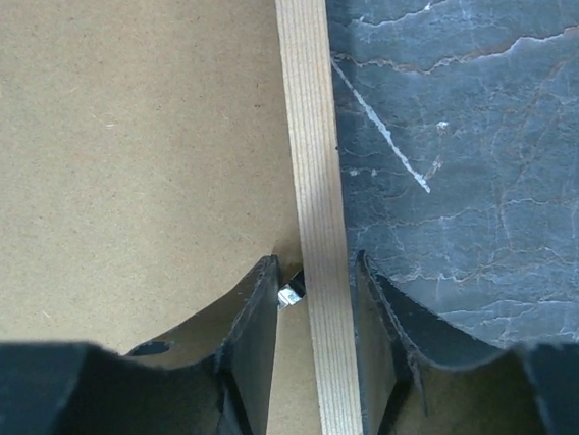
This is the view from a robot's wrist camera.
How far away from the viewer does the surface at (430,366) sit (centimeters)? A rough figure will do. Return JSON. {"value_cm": 5}
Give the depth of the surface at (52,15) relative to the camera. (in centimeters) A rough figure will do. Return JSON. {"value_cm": 15}
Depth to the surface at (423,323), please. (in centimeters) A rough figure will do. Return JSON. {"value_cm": 9}
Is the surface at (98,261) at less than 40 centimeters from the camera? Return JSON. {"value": true}
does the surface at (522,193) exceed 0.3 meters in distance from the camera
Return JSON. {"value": false}
